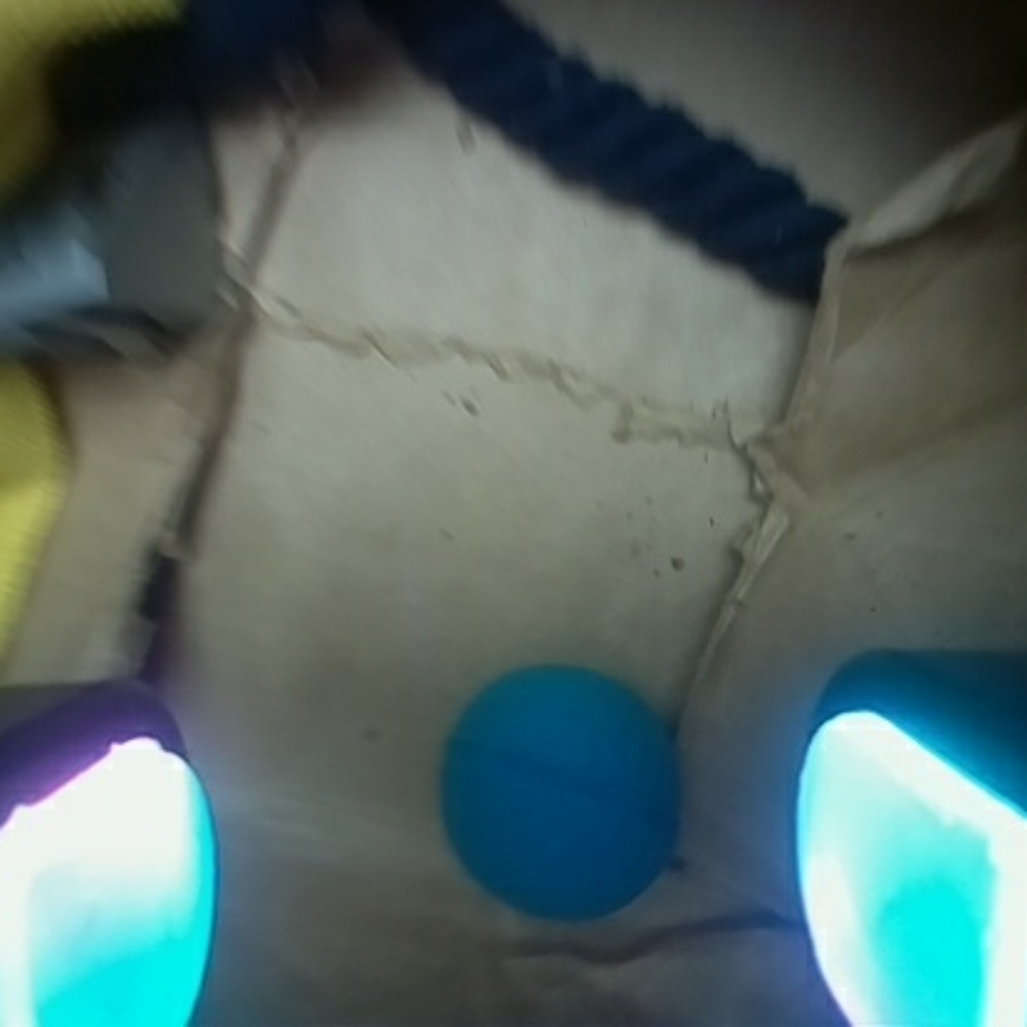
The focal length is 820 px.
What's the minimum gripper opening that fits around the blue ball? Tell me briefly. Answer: To grasp the blue ball, the gripper must open about 37 mm.
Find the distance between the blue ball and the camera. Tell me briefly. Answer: Measured from the camera, the blue ball is 124 mm away.
